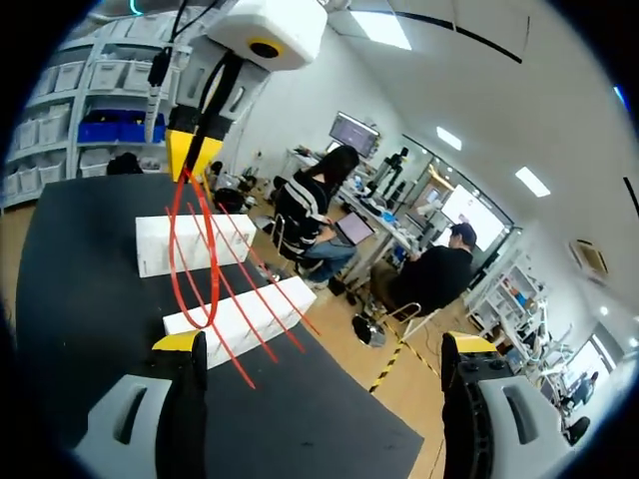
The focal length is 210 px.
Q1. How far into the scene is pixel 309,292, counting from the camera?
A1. 40.2 centimeters.

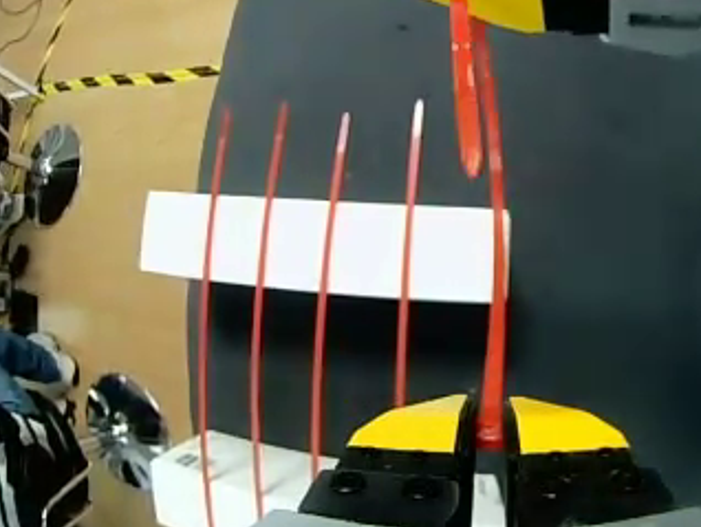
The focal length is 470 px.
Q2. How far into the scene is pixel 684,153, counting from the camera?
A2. 36.3 centimeters.

